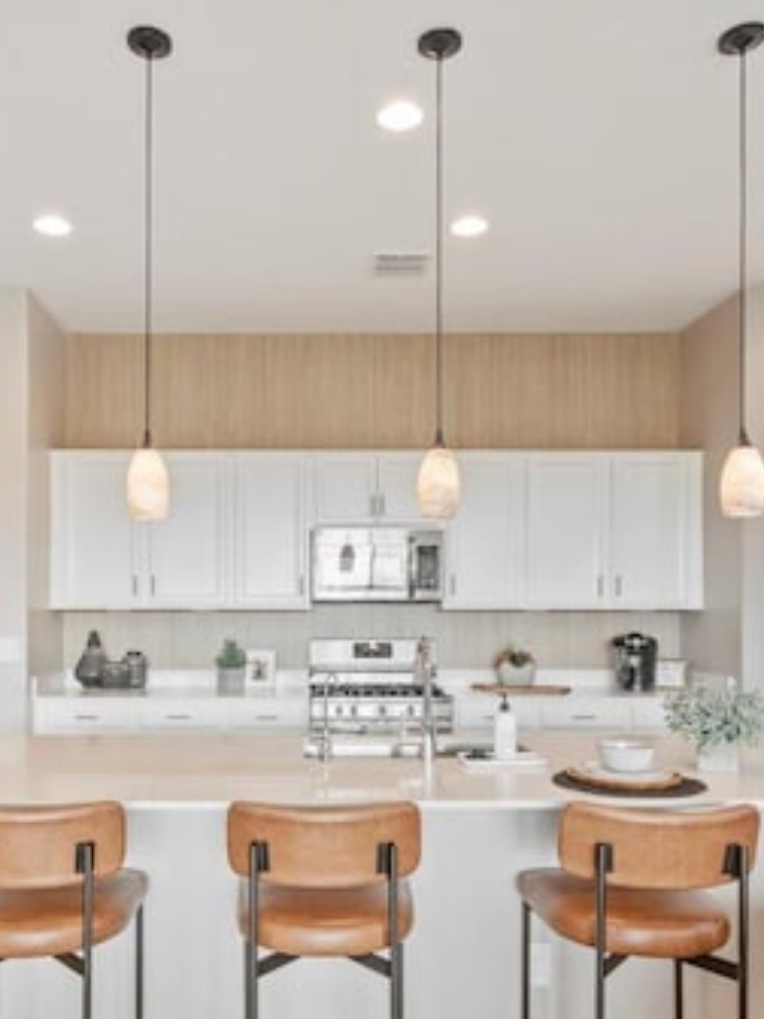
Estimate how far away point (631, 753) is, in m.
2.438
